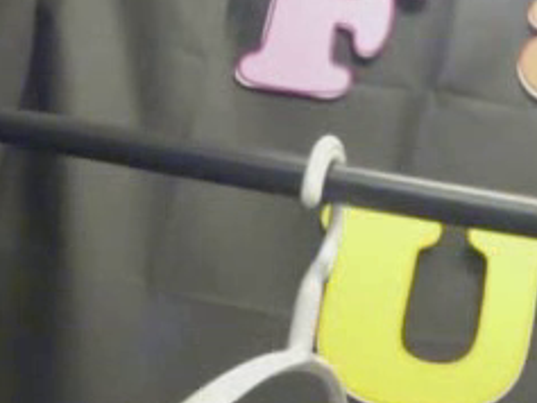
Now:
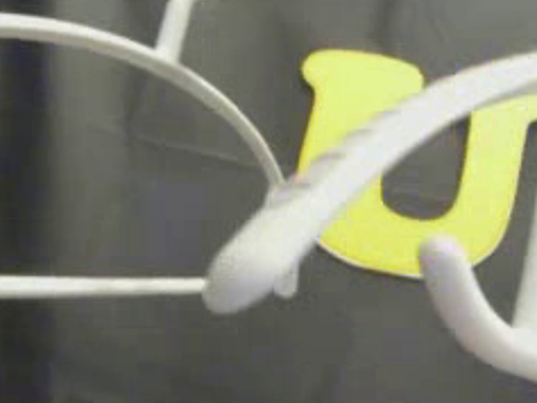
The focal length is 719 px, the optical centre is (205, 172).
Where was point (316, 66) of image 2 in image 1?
[333, 214]
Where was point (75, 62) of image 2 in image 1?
[94, 209]
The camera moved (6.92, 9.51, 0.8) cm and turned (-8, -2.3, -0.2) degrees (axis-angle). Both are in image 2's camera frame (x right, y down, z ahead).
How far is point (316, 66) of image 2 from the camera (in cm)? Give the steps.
In image 1: (333, 214)
Lens distortion: too large to triangulate
Estimated depth ≈ 98.1 cm
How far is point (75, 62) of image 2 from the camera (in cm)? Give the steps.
In image 1: (94, 209)
Lens distortion: too large to triangulate
Estimated depth ≈ 102.3 cm
